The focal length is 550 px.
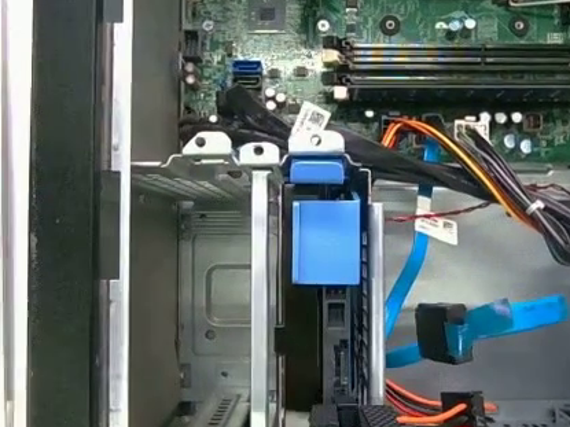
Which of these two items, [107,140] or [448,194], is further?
[448,194]

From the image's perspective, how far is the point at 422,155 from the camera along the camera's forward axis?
0.288 metres

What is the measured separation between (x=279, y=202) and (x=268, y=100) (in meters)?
0.146

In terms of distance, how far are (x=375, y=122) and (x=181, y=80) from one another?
111 millimetres

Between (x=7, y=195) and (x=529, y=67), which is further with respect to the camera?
(x=7, y=195)

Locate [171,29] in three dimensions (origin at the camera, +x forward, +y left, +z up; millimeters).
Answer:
(289, 59, 96)

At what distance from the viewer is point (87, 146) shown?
158 mm

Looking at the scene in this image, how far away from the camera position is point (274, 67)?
0.314m

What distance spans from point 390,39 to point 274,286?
0.639 feet

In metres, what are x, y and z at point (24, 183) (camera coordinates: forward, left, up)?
(0.340, 0.159, 0.018)

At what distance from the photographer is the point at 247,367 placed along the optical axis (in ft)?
1.051

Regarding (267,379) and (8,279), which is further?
(8,279)

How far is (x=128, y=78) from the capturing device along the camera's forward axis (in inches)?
6.49

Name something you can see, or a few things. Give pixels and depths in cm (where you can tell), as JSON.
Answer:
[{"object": "blue ribbon cable", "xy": [469, 332]}, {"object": "drive cage", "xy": [214, 297], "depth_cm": 32.4}, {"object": "disk", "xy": [326, 242], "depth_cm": 16.8}]

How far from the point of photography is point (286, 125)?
0.247 meters

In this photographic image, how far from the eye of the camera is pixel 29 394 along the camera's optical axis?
0.507ft

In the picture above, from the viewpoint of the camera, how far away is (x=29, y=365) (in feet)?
0.509

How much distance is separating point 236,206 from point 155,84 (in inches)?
3.79
